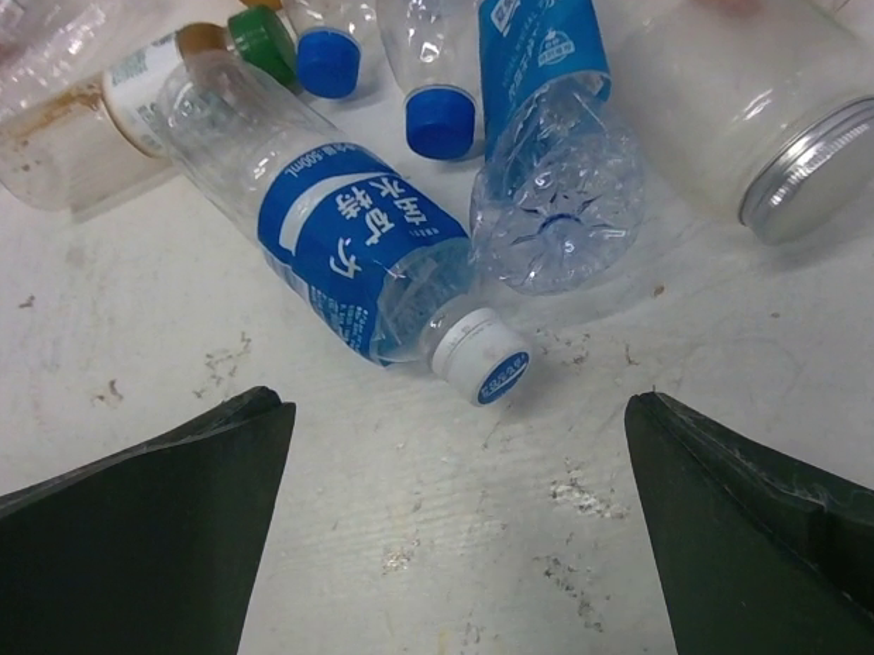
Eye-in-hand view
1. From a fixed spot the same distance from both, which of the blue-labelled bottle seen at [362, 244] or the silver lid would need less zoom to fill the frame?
The blue-labelled bottle
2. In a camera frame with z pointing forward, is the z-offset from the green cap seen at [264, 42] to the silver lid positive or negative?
Negative
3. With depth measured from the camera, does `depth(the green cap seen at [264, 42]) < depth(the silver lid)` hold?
No
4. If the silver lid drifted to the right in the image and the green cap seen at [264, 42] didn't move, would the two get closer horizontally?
No
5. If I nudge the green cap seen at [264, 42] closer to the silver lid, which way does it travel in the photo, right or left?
Right
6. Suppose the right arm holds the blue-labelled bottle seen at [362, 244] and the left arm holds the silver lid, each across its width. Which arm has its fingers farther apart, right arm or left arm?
Right arm
